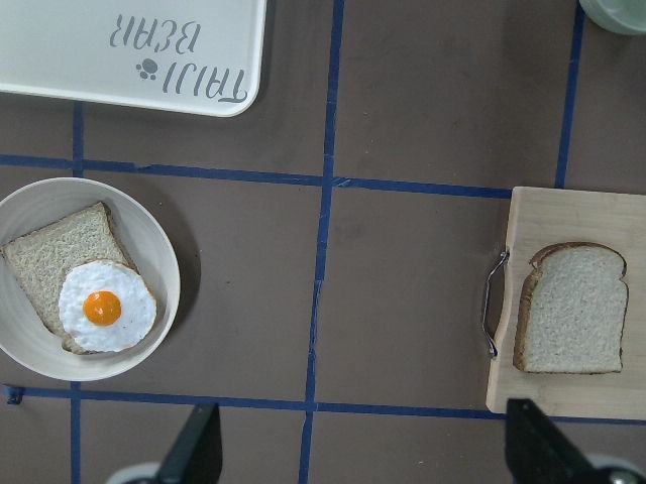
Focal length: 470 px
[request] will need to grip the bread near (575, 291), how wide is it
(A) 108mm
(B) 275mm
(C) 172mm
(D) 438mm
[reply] (A) 108mm
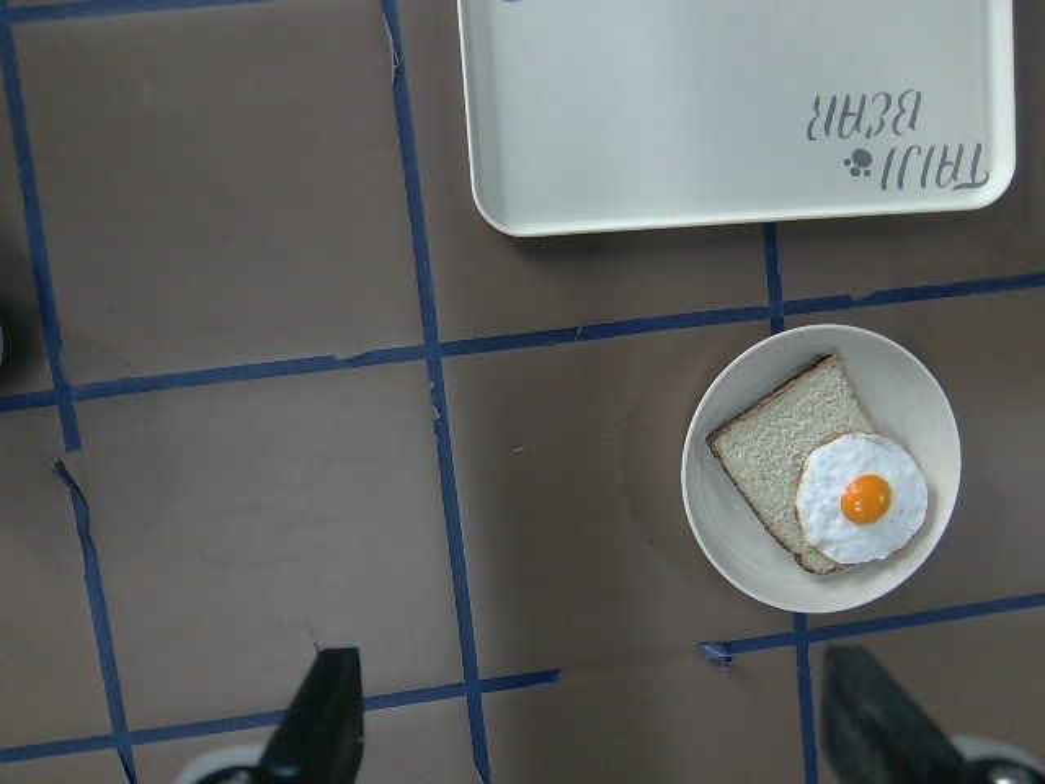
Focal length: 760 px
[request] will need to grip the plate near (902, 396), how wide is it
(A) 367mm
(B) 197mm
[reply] (B) 197mm
